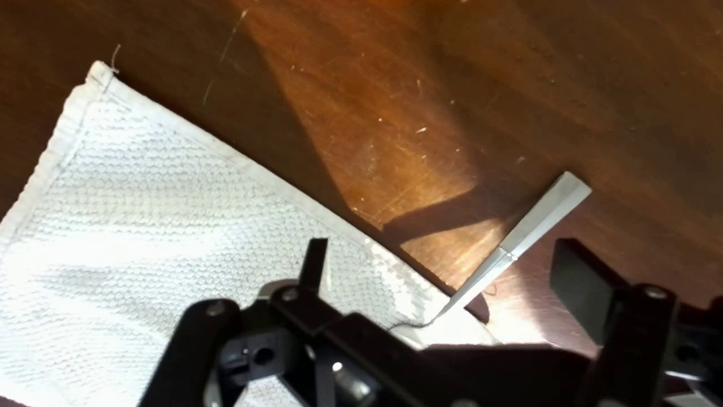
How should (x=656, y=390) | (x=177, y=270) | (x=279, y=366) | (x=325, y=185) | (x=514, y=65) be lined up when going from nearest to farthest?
(x=656, y=390) < (x=279, y=366) < (x=514, y=65) < (x=325, y=185) < (x=177, y=270)

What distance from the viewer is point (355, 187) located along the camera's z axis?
0.213 meters

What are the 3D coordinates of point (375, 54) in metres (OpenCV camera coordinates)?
(0.005, -0.066, 0.180)

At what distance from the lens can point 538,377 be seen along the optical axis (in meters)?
0.087

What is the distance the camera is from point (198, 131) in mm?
197

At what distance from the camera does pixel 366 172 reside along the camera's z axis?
208mm

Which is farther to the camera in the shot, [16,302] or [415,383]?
[16,302]

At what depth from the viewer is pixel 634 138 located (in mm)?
193

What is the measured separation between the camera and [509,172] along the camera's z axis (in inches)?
8.07

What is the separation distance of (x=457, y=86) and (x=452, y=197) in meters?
0.056

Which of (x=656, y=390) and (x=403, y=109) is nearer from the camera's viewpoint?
(x=656, y=390)

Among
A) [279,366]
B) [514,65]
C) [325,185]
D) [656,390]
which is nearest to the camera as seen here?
[656,390]

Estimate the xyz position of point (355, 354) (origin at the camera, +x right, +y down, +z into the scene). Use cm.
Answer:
(-0.2, 3.0, 8.5)

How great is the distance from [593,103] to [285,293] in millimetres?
160

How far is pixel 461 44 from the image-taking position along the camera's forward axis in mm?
176

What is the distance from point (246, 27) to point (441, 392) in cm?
16.4

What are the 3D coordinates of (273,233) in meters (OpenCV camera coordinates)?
(-0.049, 0.014, 0.225)

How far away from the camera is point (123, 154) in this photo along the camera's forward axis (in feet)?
0.677

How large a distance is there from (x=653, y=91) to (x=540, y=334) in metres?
0.151

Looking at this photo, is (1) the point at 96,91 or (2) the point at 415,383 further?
(1) the point at 96,91

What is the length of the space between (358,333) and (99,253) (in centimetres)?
20.6

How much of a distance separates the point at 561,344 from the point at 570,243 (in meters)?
0.143

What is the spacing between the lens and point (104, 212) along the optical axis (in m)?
0.217
